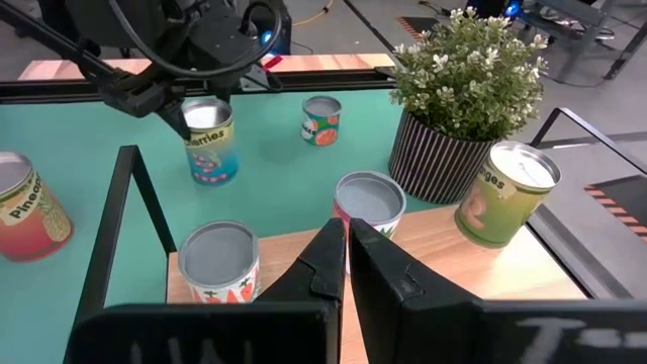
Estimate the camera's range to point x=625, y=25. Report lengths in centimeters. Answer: around 302.4 cm
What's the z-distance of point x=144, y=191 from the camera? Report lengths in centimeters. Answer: around 26.5 cm
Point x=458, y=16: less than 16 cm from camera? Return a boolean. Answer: false
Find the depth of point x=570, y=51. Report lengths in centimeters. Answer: around 293.6 cm
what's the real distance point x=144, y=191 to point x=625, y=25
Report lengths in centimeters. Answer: around 428.2 cm
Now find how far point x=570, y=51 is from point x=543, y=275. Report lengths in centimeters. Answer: around 351.7 cm
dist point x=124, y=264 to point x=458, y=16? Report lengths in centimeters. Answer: around 46.2 cm
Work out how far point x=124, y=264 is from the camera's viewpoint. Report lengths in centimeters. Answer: around 35.8 cm
